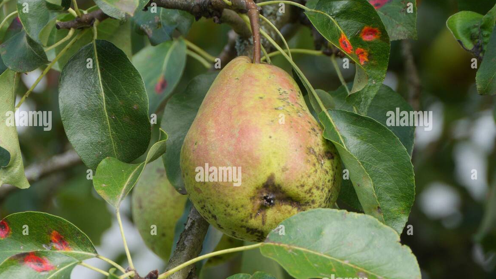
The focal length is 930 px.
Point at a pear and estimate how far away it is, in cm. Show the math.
Pixel: (256, 153)
Endpoints: (245, 56), (265, 236)
Apparent span = sqrt((265 - 245)^2 + (236 - 56)^2) = 181 px
Real span: about 8.0 cm
Depth = focal length * real span / apparent span = 930 * 8.0 / 181 = 41.1 cm
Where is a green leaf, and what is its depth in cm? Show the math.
Pixel: (345, 251)
Endpoints: (270, 232), (419, 270)
Apparent span = sqrt((419 - 270)^2 + (270 - 232)^2) = 154 px
Real span: about 6.4 cm
Depth = focal length * real span / apparent span = 930 * 6.4 / 154 = 38.6 cm
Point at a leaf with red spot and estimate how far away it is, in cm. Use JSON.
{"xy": [349, 38], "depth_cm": 43.3}
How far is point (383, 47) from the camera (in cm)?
42.4
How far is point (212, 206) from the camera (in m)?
0.41
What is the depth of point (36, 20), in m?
0.42
